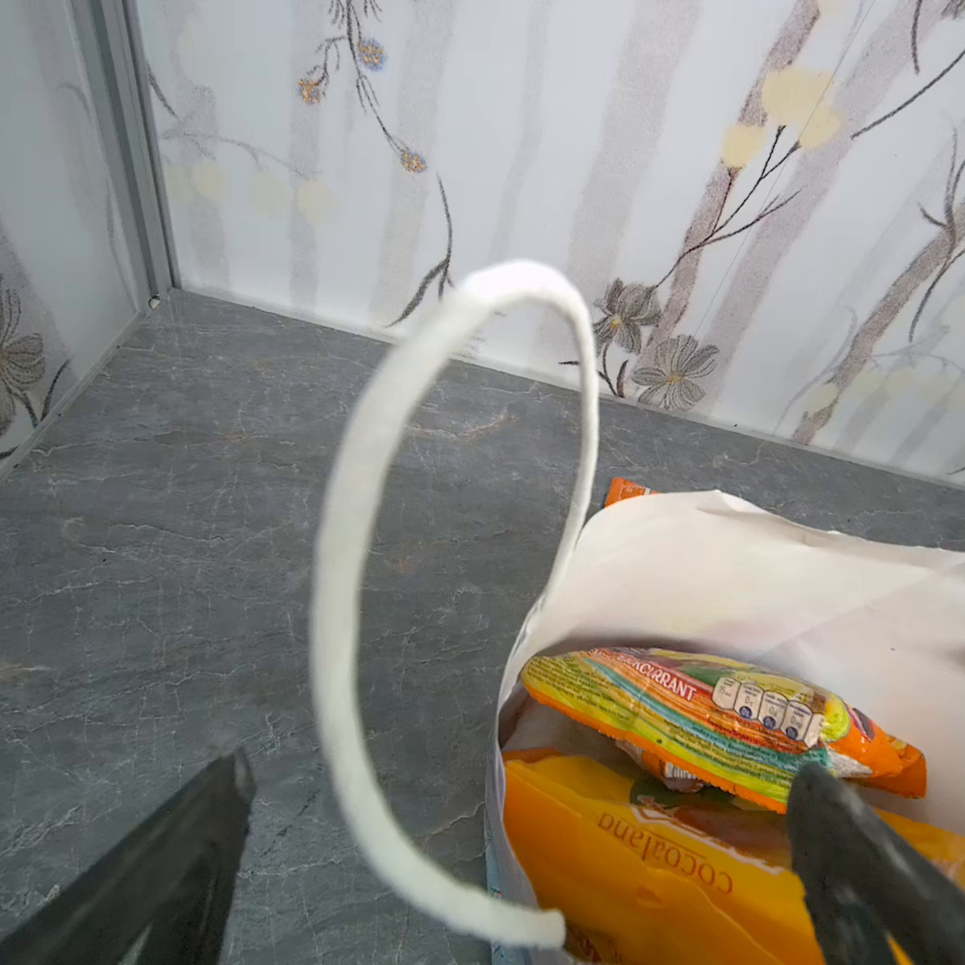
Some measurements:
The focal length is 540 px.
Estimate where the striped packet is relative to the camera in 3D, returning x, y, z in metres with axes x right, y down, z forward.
0.065, 0.082, 0.203

